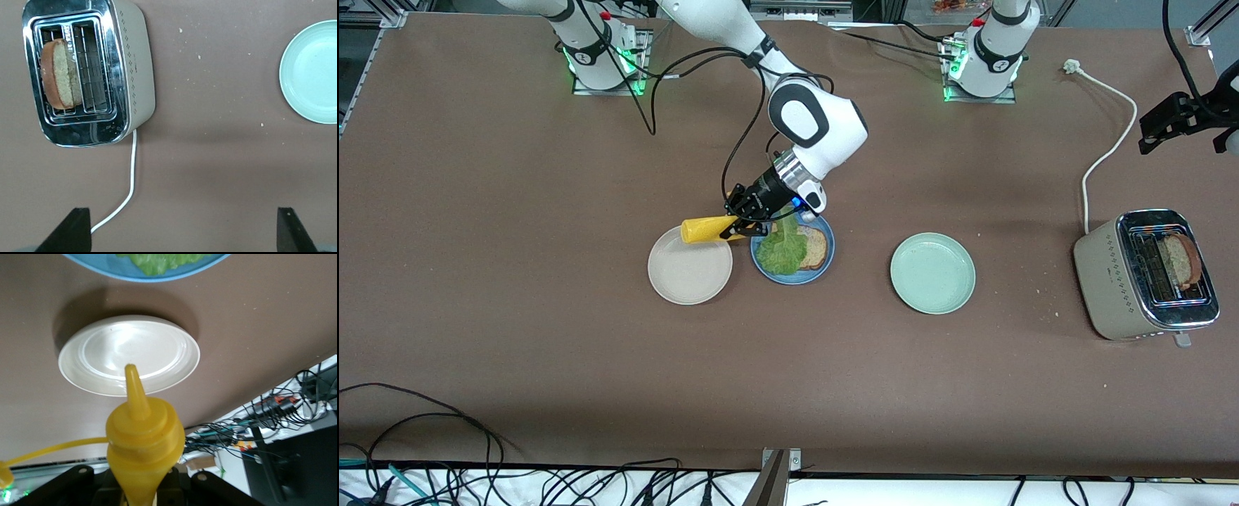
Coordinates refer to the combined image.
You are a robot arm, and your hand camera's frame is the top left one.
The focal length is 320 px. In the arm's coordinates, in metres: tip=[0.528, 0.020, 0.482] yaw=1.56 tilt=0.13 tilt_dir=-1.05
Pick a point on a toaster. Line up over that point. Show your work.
Toaster: pixel (87, 63)
Where the gripper would land: (228, 88)
Gap right in the image: about -0.210 m
Gap up in the image: about 0.063 m
Image right, in the arm's axes = (cos(yaw), sin(yaw)) = (cos(1.56), sin(1.56)) = (0.011, 1.000)
Image up, in the arm's axes = (-sin(yaw), cos(yaw)) = (-1.000, 0.011)
Move = gap right * image right + gap up * image up = -0.210 * (0.011, 1.000) + 0.063 * (-1.000, 0.011) = (-0.065, -0.209) m
New position = tip + move = (0.528, 0.020) + (-0.065, -0.209) = (0.463, -0.189) m
Distance to move = sqrt((-0.065)^2 + (-0.209)^2) = 0.219 m
Lined up already (within 0.02 m)? 0.219 >= 0.02, so no
